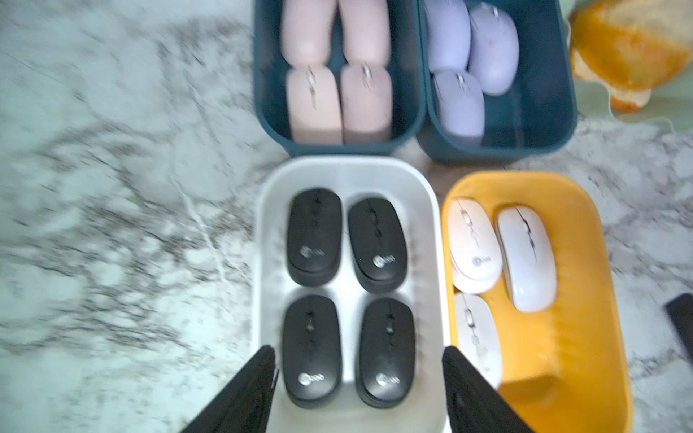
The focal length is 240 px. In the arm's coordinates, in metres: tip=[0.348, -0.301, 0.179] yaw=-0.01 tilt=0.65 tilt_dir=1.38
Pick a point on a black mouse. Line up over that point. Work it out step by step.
Black mouse: pixel (388, 334)
Spot straight below the gripper: (334, 302)
Error right in the picture: about 0.051 m
Error up in the picture: about -0.028 m
Picture right, in the arm's axes = (cos(yaw), sin(yaw)) = (cos(-0.01), sin(-0.01)) = (1.000, -0.010)
Picture up, in the arm's axes = (-sin(yaw), cos(yaw)) = (0.010, 1.000)
Move = error right * picture right + error up * picture up = 0.051 * (1.000, -0.010) + (-0.028) * (0.010, 1.000) = (0.051, -0.029) m
Goal = tip + move = (0.348, -0.301) + (0.051, -0.029) = (0.399, -0.330) m
Distance to move = sqrt(0.051^2 + (-0.029)^2) = 0.059 m
Already lined up (within 0.02 m)? 0.059 >= 0.02, so no
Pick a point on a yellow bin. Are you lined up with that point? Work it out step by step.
Yellow bin: pixel (566, 382)
Spot straight below the gripper: (334, 302)
Error right in the picture: about 0.250 m
Error up in the picture: about -0.086 m
Picture right, in the arm's axes = (cos(yaw), sin(yaw)) = (cos(-0.01), sin(-0.01)) = (1.000, -0.010)
Picture up, in the arm's axes = (-sin(yaw), cos(yaw)) = (0.010, 1.000)
Move = error right * picture right + error up * picture up = 0.250 * (1.000, -0.010) + (-0.086) * (0.010, 1.000) = (0.249, -0.088) m
Goal = tip + move = (0.348, -0.301) + (0.249, -0.088) = (0.597, -0.389) m
Distance to move = sqrt(0.249^2 + (-0.088)^2) = 0.264 m
Lined up (within 0.02 m)? 0.264 >= 0.02, so no
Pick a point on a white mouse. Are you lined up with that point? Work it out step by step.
White mouse: pixel (530, 262)
Spot straight below the gripper: (334, 302)
Error right in the picture: about 0.213 m
Error up in the picture: about 0.034 m
Picture right, in the arm's axes = (cos(yaw), sin(yaw)) = (cos(-0.01), sin(-0.01)) = (1.000, -0.010)
Picture up, in the arm's axes = (-sin(yaw), cos(yaw)) = (0.010, 1.000)
Move = error right * picture right + error up * picture up = 0.213 * (1.000, -0.010) + 0.034 * (0.010, 1.000) = (0.213, 0.032) m
Goal = tip + move = (0.348, -0.301) + (0.213, 0.032) = (0.561, -0.269) m
Distance to move = sqrt(0.213^2 + 0.032^2) = 0.215 m
Lined up (within 0.02 m)? 0.215 >= 0.02, so no
